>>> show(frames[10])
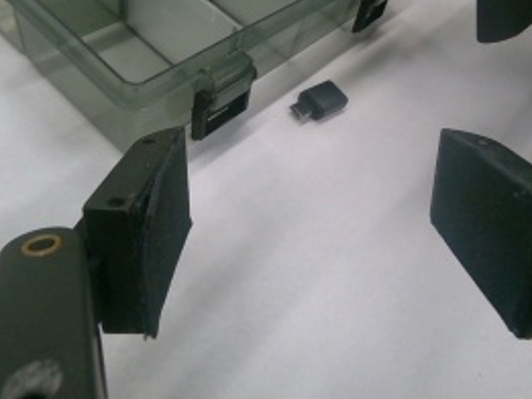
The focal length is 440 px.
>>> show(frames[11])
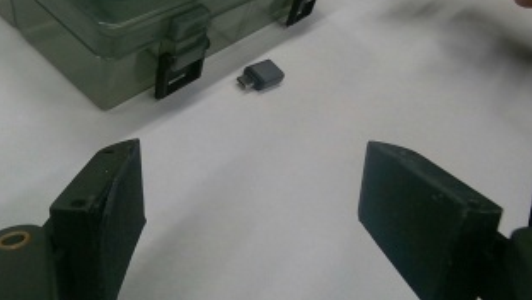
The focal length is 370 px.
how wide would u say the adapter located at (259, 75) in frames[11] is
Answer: 1.5cm
